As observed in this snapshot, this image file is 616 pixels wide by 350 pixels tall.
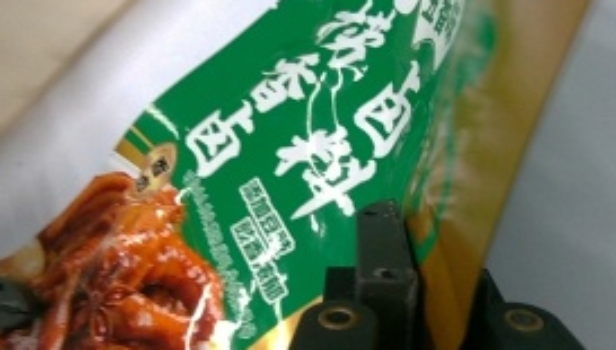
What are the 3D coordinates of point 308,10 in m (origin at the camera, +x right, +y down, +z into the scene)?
(0.000, -0.055, 0.167)

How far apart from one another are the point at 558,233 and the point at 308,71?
0.09m

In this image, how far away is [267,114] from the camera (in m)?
0.15

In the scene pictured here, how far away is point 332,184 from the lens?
134 mm

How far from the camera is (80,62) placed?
0.26 meters

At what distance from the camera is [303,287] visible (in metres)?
0.12

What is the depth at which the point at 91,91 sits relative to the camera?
0.24m

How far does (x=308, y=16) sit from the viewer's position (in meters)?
0.17

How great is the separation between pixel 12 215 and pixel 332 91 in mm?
164

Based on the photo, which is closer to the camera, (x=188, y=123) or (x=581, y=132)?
(x=581, y=132)

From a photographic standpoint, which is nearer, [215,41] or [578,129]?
[578,129]

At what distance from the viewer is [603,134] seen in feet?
0.39

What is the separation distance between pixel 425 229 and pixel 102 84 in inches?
7.86

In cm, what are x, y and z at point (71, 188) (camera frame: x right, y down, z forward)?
(-9.9, 0.6, 21.4)

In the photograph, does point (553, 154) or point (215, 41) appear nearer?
point (553, 154)

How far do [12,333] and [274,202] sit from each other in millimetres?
113

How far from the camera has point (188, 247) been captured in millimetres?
145
